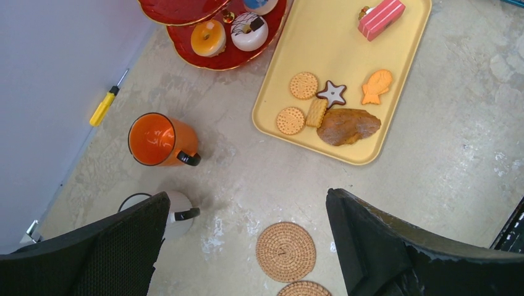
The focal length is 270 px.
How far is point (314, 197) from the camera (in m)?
0.444
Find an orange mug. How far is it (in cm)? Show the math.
Pixel: (162, 140)
Endpoints: (128, 139), (197, 139)
Apparent size = 197 - 128 = 69 px
Real size ~ 11.3 cm
Depth = focal length * real size / apparent size = 270 * 11.3 / 69 = 44.2 cm
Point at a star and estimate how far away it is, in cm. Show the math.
Pixel: (332, 92)
Endpoints: (316, 94), (341, 95)
Apparent size = sqrt((341 - 316)**2 + (95 - 94)**2) = 25 px
Real size ~ 4.1 cm
Depth = focal length * real size / apparent size = 270 * 4.1 / 25 = 44.3 cm
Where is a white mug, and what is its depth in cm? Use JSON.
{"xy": [182, 212], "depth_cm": 40.2}
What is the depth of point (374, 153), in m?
0.426
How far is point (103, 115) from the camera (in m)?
0.559
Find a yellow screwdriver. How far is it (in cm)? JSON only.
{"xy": [95, 120], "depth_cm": 55.7}
